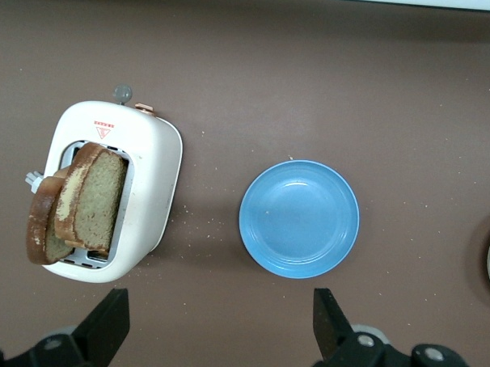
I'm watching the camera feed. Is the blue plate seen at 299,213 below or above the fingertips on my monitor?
Above.

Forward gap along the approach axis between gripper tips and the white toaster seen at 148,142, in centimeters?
Approx. 21.5cm.

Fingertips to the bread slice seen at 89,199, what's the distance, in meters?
Approx. 0.207m.

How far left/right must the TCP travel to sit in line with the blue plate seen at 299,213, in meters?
Right by 0.108m.

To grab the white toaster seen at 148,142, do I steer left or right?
Left.

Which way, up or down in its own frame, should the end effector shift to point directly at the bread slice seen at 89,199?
Up.

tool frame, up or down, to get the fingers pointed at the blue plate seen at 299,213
Down.

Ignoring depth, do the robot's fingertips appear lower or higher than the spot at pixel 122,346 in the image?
Higher.

